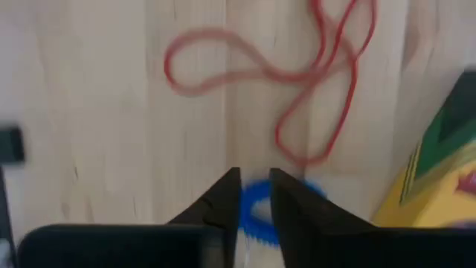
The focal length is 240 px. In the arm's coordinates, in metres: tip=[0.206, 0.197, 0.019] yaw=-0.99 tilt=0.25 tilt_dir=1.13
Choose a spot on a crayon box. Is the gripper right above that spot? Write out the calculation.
Crayon box: at (436, 171)
Spot straight below the gripper: (261, 159)
Gap right in the picture ≈ 0.080 m
Gap up in the picture ≈ 0.002 m
Picture right, in the arm's axes = (cos(yaw), sin(yaw)) = (cos(-0.99), sin(-0.99)) = (0.549, -0.836)
Picture up, in the arm's axes = (-sin(yaw), cos(yaw)) = (0.836, 0.549)
Move = gap right × picture right + gap up × picture up = 0.080 × (0.549, -0.836) + 0.002 × (0.836, 0.549) = (0.046, -0.066) m
Goal = tip + move = (0.206, 0.197) + (0.046, -0.066) = (0.252, 0.131) m
Distance to move = √(0.046² + (-0.066)²) = 0.080 m
Lined up (within 0.02 m)? 0.080 ≥ 0.02, so no
